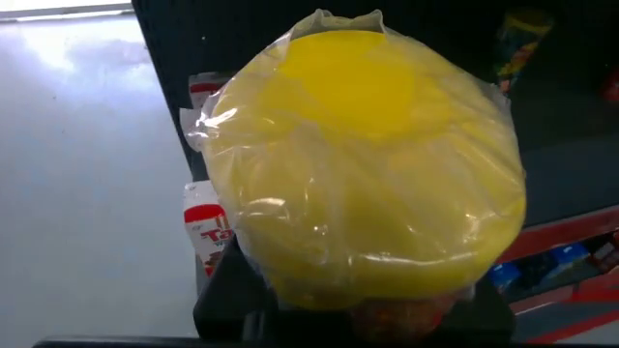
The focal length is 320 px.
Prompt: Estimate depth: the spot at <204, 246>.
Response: 32.4 centimeters.

